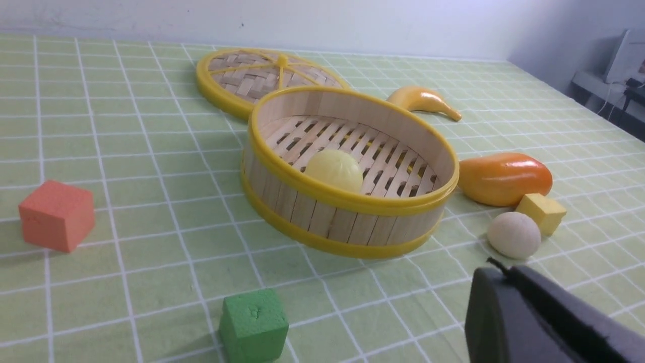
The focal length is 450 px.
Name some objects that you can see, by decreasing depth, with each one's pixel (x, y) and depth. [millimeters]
1. yellow banana: [411, 98], 649 mm
2. yellow woven steamer lid: [234, 80], 598 mm
3. orange toy vegetable: [501, 179], 511 mm
4. yellow steamer basket: [411, 171], 510 mm
5. yellow block: [548, 214], 501 mm
6. white round toy food: [514, 235], 456 mm
7. white round toy food: [337, 169], 417 mm
8. red block: [58, 216], 323 mm
9. green block: [254, 325], 292 mm

